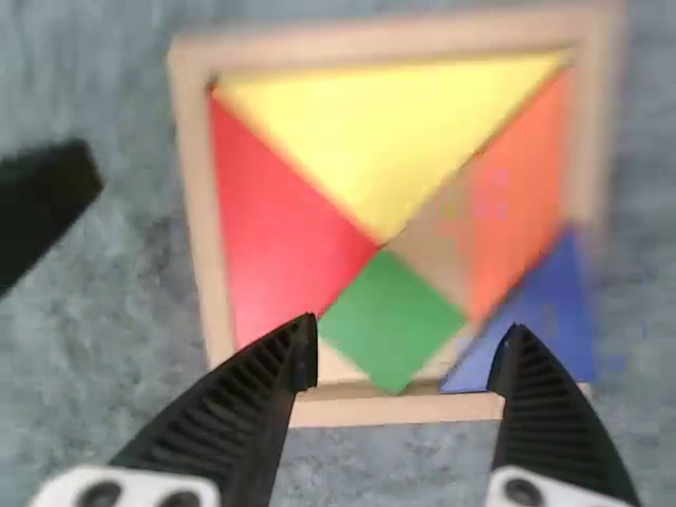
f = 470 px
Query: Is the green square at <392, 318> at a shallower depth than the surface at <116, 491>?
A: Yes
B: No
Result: B: No
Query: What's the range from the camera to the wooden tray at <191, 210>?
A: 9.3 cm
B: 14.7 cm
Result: B: 14.7 cm
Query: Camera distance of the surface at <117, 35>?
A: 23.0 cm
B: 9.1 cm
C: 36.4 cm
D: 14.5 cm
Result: D: 14.5 cm
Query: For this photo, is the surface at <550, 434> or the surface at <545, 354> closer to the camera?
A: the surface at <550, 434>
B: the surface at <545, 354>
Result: A: the surface at <550, 434>
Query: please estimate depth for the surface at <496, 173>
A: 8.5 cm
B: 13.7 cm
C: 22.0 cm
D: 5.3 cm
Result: B: 13.7 cm
